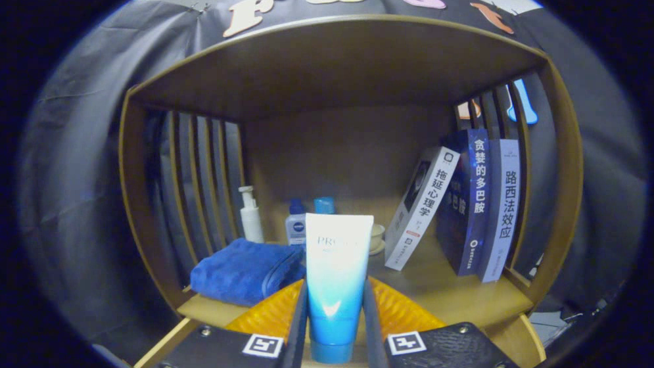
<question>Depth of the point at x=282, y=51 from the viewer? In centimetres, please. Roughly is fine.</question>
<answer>20</answer>
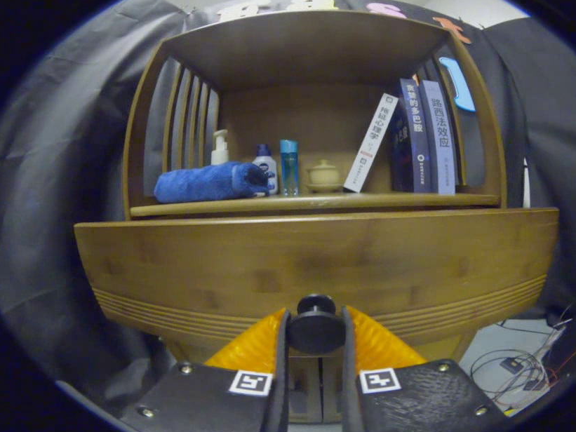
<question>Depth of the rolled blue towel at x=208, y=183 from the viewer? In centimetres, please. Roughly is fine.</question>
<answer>32</answer>
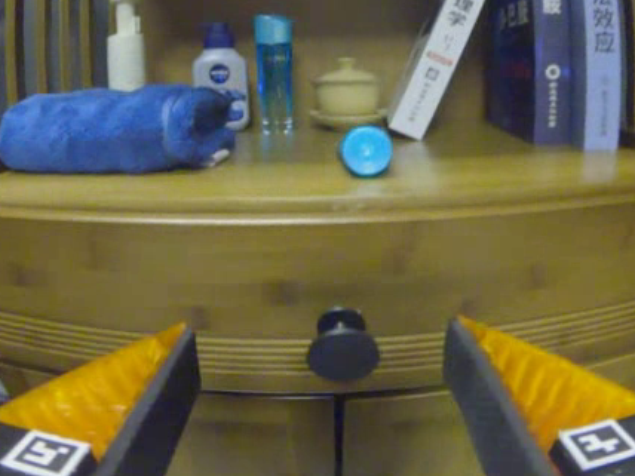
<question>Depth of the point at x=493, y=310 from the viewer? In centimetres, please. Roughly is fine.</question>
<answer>28</answer>
